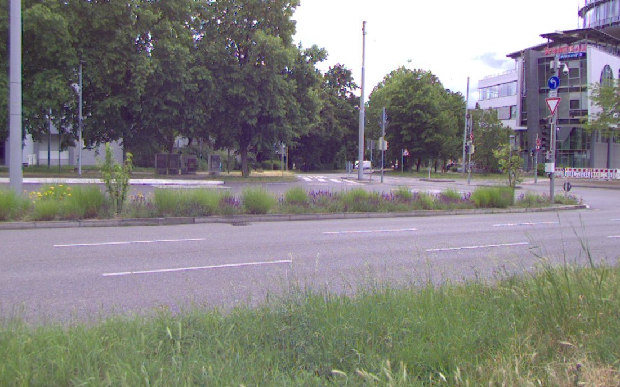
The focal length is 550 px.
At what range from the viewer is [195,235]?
10923 mm

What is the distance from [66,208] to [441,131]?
53.1 meters

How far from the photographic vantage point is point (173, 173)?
113ft

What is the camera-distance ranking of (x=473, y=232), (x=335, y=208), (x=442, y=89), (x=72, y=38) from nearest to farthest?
1. (x=473, y=232)
2. (x=335, y=208)
3. (x=72, y=38)
4. (x=442, y=89)

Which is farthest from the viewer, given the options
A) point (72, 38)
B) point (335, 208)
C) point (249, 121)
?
point (249, 121)

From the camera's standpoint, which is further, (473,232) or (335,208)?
(335,208)

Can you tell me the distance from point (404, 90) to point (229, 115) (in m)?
33.4

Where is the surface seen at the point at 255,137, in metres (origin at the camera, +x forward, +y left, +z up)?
(34.97, 3.47, 3.42)

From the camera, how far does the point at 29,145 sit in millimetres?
47595

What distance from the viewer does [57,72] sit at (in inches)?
1080

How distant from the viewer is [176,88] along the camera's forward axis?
31.0 meters

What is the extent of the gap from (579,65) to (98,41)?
6339cm

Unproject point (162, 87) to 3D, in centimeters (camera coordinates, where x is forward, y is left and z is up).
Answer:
(3127, 859, 593)

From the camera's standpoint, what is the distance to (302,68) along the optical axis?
35.9m

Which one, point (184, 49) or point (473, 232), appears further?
point (184, 49)

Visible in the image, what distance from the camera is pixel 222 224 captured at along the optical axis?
13.2 meters

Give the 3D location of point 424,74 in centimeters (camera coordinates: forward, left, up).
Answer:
(6388, -1272, 1296)

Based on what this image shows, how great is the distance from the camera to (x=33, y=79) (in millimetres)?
27538

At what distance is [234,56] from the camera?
38.6 m

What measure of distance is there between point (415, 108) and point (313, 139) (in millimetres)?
17432

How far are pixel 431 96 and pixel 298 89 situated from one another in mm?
31685

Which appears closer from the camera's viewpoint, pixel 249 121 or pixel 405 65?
pixel 249 121

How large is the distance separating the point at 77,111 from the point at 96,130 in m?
2.22
